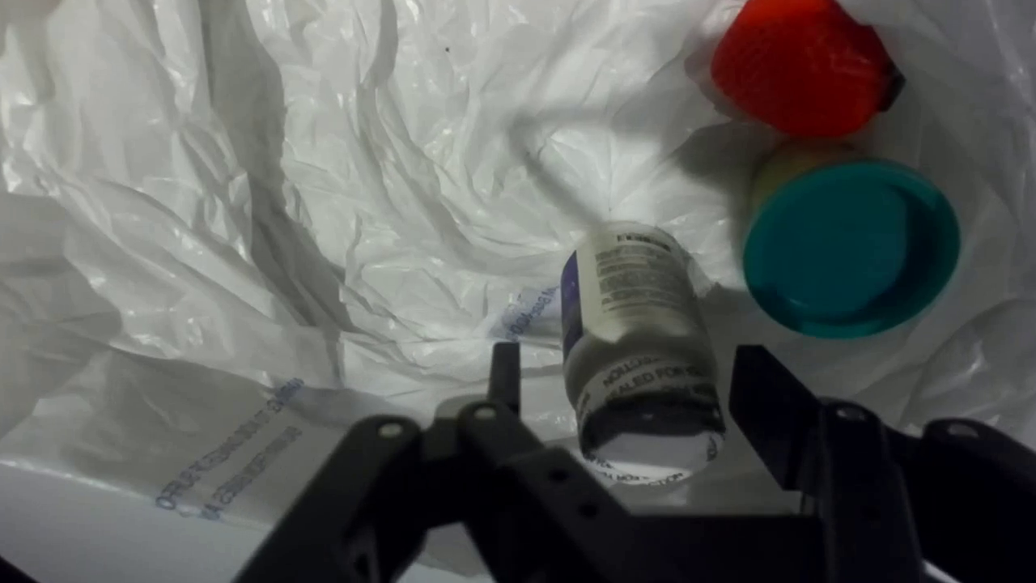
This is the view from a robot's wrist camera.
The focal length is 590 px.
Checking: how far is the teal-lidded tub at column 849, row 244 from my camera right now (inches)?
6.3 in
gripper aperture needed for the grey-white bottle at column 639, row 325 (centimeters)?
4.4 cm
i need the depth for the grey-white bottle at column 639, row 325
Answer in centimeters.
17.3 cm
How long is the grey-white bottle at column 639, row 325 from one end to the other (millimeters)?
90 mm
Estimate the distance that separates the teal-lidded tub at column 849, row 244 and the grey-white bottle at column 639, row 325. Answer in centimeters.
6.0 cm
